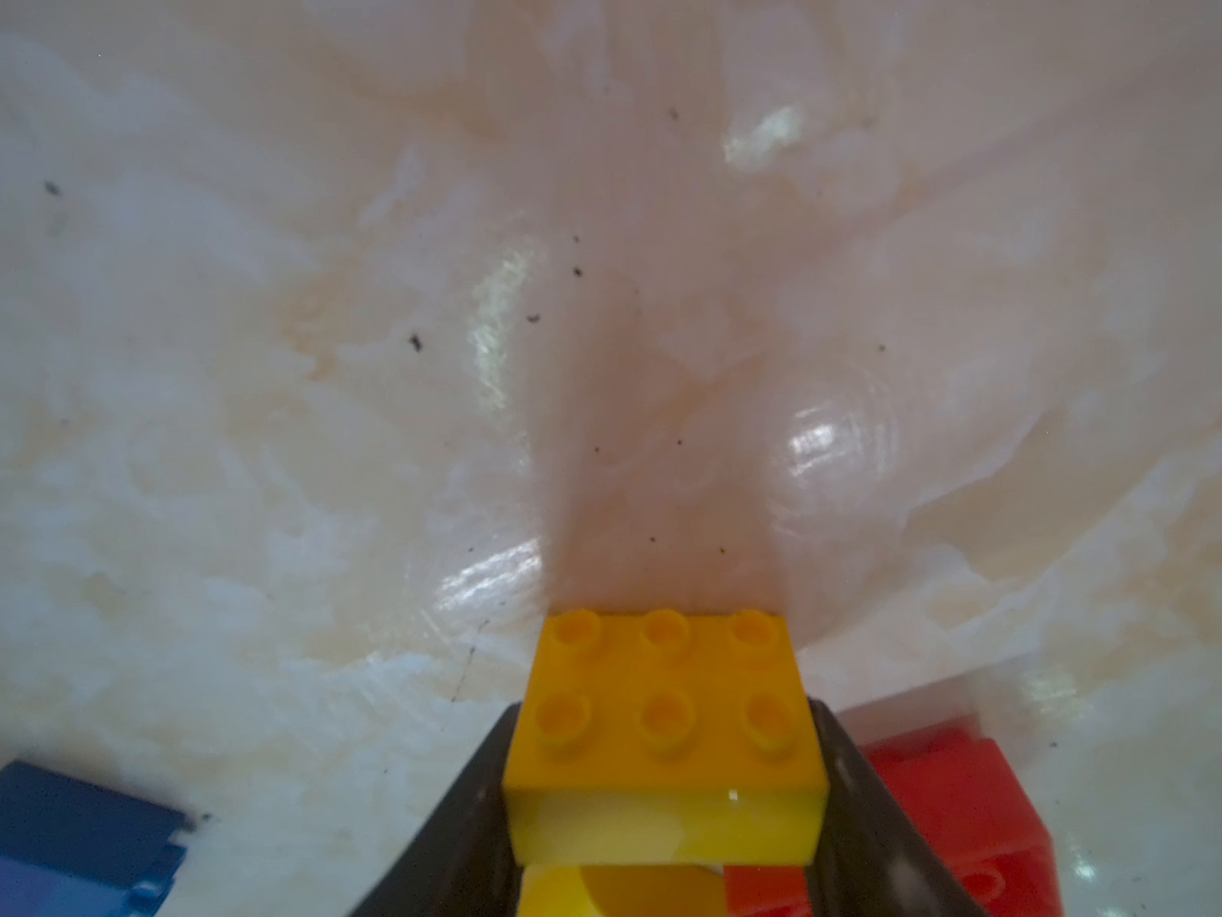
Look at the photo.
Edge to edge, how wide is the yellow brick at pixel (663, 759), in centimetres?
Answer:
Around 4.6cm.
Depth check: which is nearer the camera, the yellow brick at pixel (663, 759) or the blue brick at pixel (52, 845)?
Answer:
The yellow brick.
